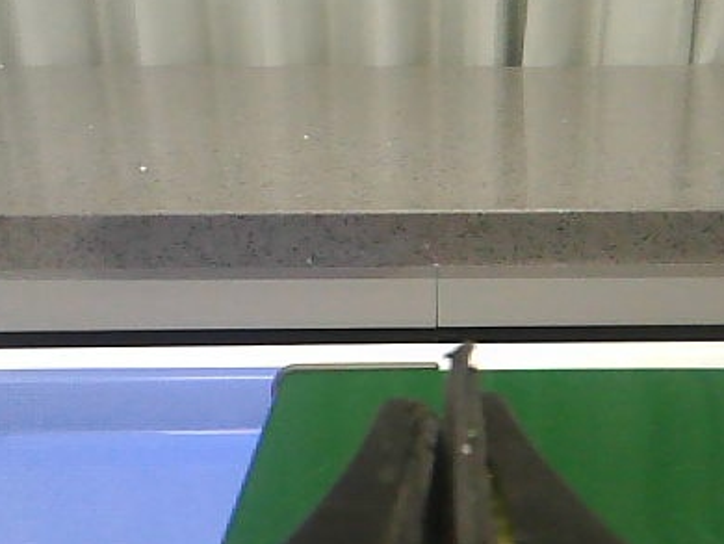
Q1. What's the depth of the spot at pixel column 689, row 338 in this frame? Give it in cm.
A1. 60.7 cm

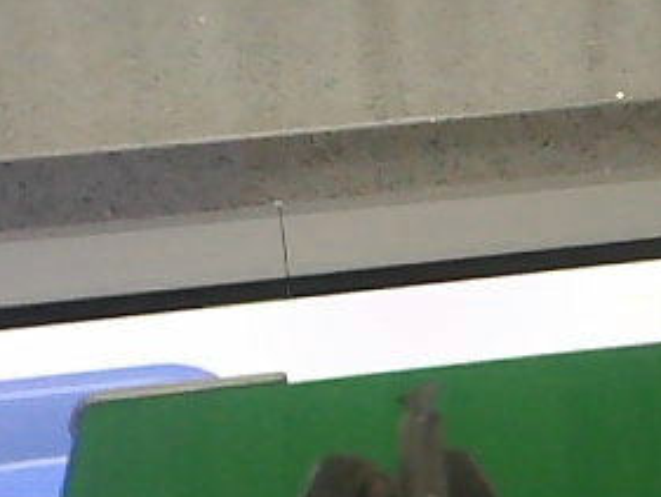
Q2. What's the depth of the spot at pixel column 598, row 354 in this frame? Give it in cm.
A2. 42.8 cm

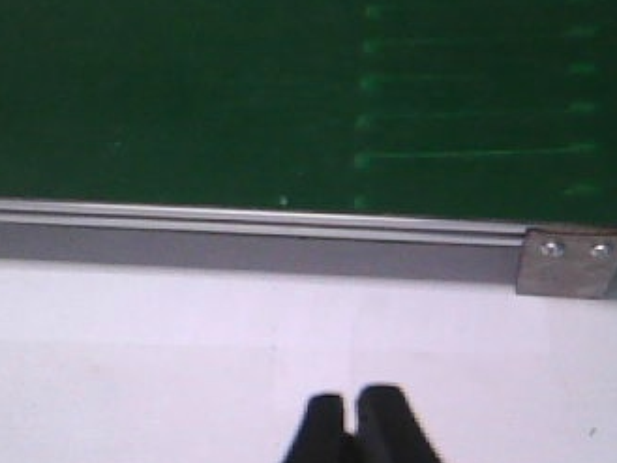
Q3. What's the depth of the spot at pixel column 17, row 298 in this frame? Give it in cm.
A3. 38.4 cm

